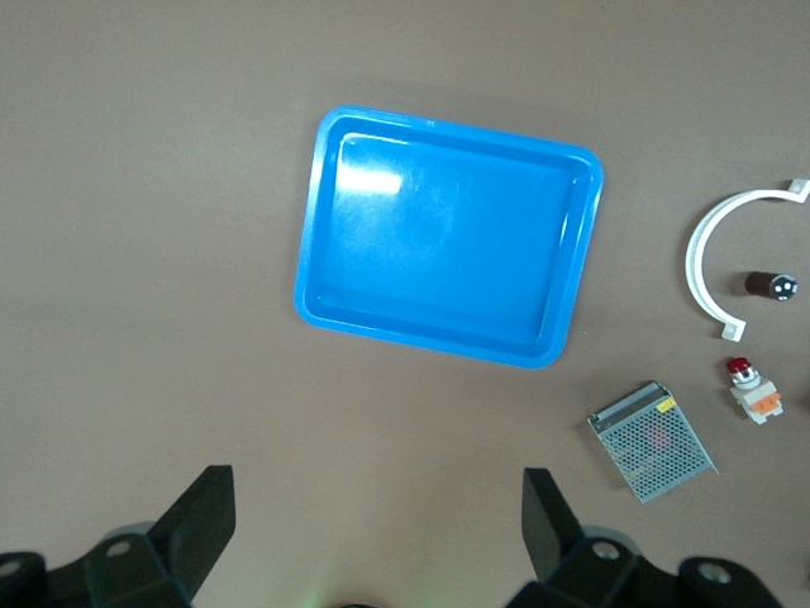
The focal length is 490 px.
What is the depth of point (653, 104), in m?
0.565
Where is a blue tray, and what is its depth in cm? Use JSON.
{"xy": [446, 240], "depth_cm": 60.6}
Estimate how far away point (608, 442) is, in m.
0.601
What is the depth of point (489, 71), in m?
0.570
